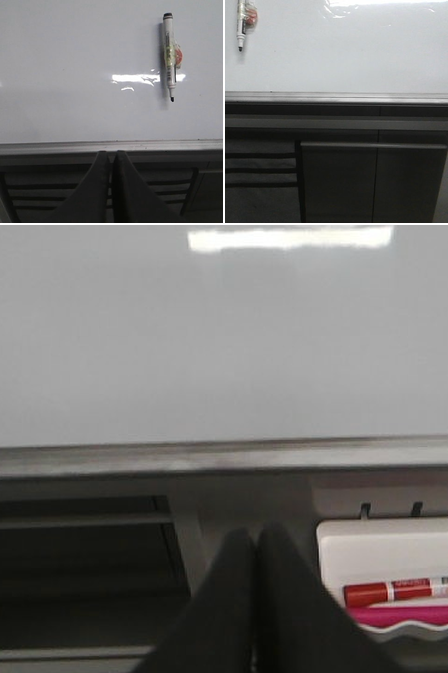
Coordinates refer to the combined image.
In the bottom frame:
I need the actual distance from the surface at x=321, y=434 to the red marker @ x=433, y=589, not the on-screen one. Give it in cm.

About 17.6 centimeters.

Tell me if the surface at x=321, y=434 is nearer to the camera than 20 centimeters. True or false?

False

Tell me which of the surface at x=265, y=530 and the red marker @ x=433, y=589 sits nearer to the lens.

The surface at x=265, y=530 sits closer.

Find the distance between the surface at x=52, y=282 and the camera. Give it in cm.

The surface at x=52, y=282 sits about 32.1 centimeters away.

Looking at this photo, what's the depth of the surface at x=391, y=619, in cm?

Around 42.5 centimeters.

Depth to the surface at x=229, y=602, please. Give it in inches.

3.4 inches, roughly.

